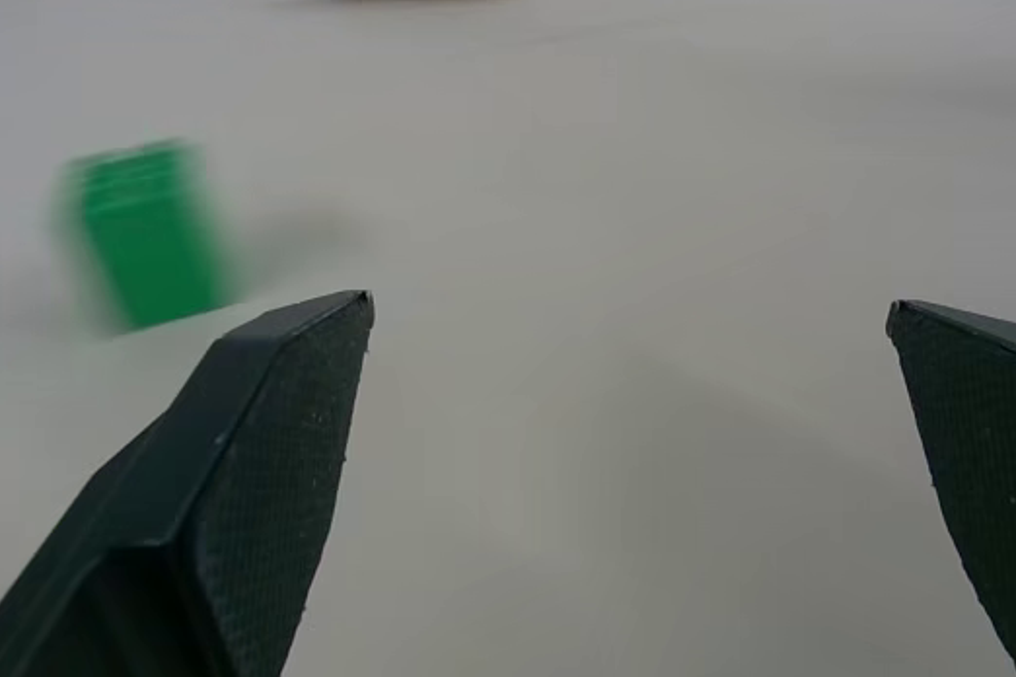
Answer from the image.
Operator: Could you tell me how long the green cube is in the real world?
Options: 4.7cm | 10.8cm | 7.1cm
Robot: 4.7cm
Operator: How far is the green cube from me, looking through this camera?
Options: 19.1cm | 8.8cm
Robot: 19.1cm
